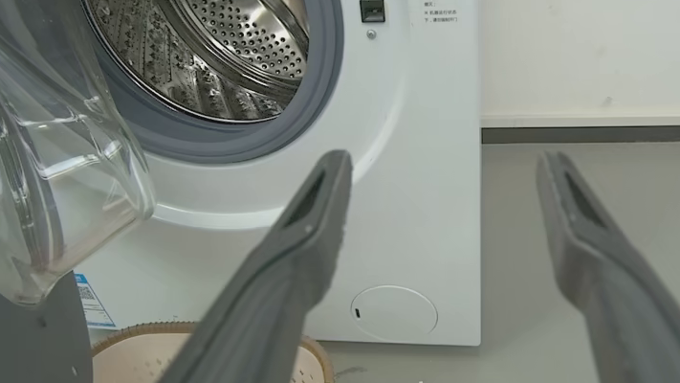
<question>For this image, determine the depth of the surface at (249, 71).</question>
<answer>From the lens, the surface at (249, 71) is about 936 millimetres away.</answer>
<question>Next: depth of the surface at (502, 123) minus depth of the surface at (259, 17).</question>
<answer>Depth-wise, the surface at (502, 123) exceeds the surface at (259, 17) by 208 millimetres.</answer>
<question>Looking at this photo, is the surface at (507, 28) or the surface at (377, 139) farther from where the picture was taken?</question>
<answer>Ranking the surface at (507, 28) and the surface at (377, 139) by depth, the farther comes out as the surface at (507, 28).</answer>
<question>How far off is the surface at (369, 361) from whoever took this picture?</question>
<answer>The surface at (369, 361) lies at roughly 717 millimetres from the camera.</answer>
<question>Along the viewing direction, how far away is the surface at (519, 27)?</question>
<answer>The surface at (519, 27) appears at a camera distance of 946 millimetres.</answer>
